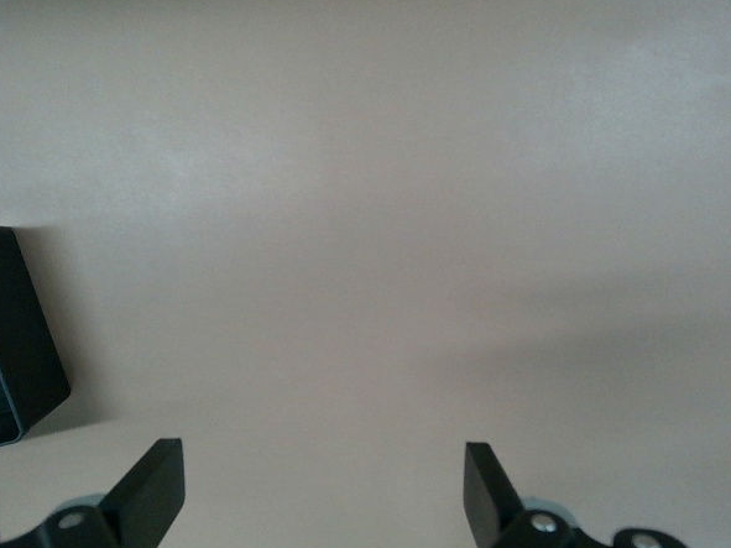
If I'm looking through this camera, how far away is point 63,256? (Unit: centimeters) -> 57.0 centimeters
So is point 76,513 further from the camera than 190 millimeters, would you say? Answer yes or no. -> no
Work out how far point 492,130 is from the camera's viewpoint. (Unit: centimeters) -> 54.8 centimeters
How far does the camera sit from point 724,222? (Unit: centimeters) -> 55.9 centimeters
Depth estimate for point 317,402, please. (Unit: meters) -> 0.594 meters
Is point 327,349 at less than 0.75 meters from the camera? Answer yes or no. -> yes
